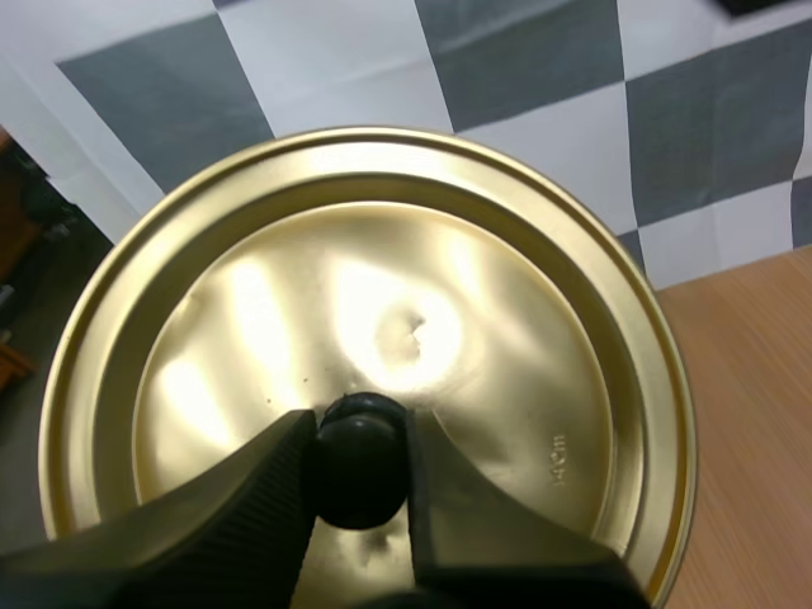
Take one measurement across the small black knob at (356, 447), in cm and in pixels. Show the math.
True size: about 3.2 cm
Edges: (356, 393), (356, 528)
Size in the image = 528 - 393 = 135 px
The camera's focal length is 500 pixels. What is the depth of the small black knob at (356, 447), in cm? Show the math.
Depth = focal length * true size / size in the image = 500 * 3.2 / 135 = 11.9 cm
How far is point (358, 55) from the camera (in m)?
0.417
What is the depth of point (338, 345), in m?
0.148
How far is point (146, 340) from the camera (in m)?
0.149
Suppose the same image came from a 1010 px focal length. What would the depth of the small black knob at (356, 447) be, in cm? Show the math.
Depth = focal length * true size / size in the image = 1010 * 3.2 / 135 = 23.9 cm
